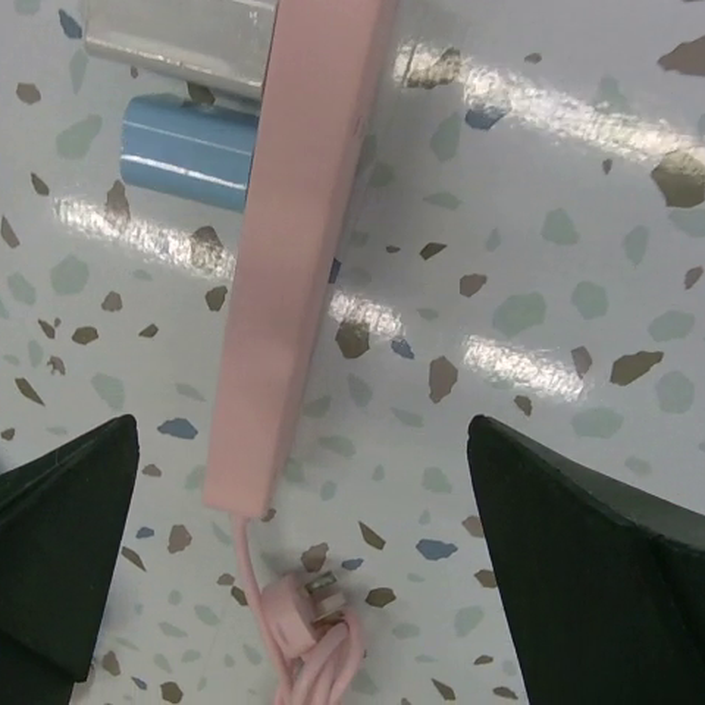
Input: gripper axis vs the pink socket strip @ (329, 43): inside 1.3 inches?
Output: No.
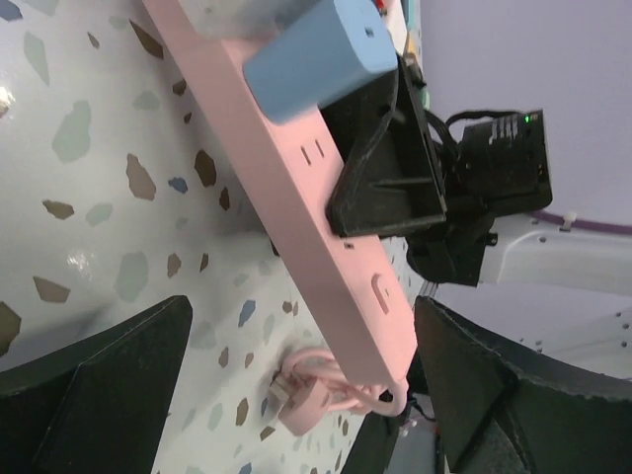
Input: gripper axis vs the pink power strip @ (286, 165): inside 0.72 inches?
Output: No.
